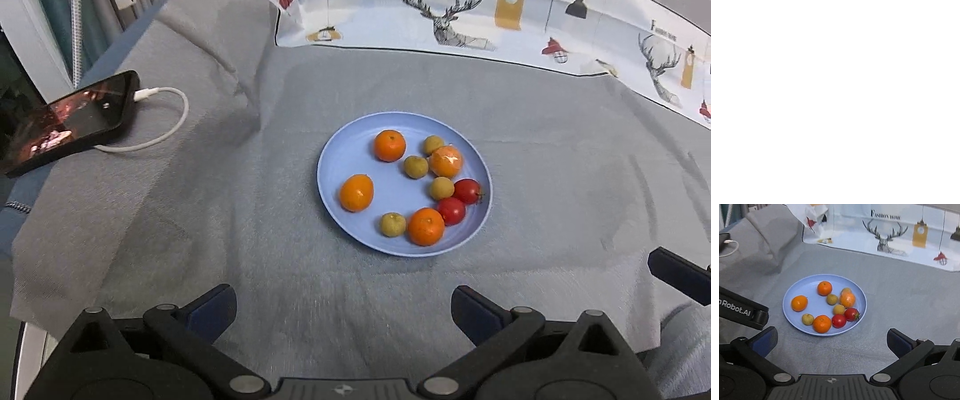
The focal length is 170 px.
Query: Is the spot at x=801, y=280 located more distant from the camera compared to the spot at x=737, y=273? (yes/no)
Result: Yes.
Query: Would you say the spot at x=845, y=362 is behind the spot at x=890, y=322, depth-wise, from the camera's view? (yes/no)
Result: No.
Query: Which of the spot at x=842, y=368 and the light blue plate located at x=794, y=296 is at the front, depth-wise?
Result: spot at x=842, y=368
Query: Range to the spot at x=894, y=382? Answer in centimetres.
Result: 5.8
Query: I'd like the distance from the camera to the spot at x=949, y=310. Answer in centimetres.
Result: 38.0
